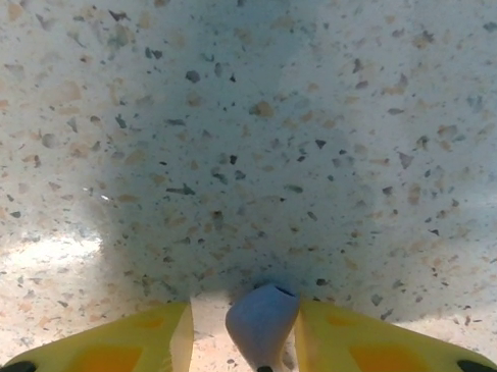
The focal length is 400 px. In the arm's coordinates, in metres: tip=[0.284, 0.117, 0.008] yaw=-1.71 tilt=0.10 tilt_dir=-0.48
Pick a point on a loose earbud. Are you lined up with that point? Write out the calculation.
Loose earbud: pixel (261, 325)
Spot straight below the gripper: (242, 319)
Gap right in the image ≈ 0.004 m
Gap up in the image ≈ 0.004 m
Image right, in the arm's axes = (cos(yaw), sin(yaw)) = (cos(-1.71), sin(-1.71)) = (-0.139, -0.990)
Image up, in the arm's axes = (-sin(yaw), cos(yaw)) = (0.990, -0.139)
Move = gap right × image right + gap up × image up = 0.004 × (-0.139, -0.990) + 0.004 × (0.990, -0.139) = (0.003, -0.005) m
Goal = tip + move = (0.284, 0.117) + (0.003, -0.005) = (0.287, 0.112) m
Length of the move = √(0.003² + (-0.005)²) = 0.006 m
Lined up (within 0.02 m)? 0.006 < 0.02, so yes
